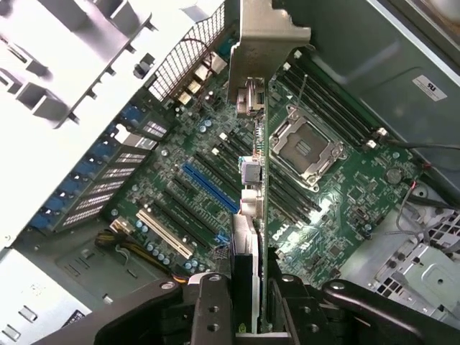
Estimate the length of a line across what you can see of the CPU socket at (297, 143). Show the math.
Actual size ≈ 8.2 cm
Edges: (278, 128), (328, 168)
Size in the image = sqrt((328 - 278)^2 + (168 - 128)^2) = 64 px
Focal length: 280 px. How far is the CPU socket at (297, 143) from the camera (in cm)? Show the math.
Distance = focal length * actual size / size in the image = 280 * 8.2 / 64 = 35.9 cm
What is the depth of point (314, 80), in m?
0.36
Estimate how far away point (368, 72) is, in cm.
30.5
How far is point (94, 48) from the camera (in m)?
0.37
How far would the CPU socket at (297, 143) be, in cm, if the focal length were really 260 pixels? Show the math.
Distance = focal length * actual size / size in the image = 260 * 8.2 / 64 = 33.3 cm
